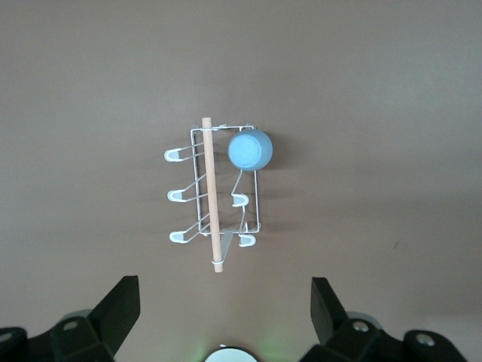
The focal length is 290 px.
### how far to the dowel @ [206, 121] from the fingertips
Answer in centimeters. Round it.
32cm.

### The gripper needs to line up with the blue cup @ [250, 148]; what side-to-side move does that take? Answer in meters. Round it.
Right 0.02m.

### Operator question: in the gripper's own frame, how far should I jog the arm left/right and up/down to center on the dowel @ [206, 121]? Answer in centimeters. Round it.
Left 5cm / up 13cm.

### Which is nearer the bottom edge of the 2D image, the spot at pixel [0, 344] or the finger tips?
The spot at pixel [0, 344].

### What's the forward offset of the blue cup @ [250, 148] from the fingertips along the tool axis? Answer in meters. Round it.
0.30m.

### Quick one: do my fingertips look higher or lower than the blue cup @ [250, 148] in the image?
Lower.

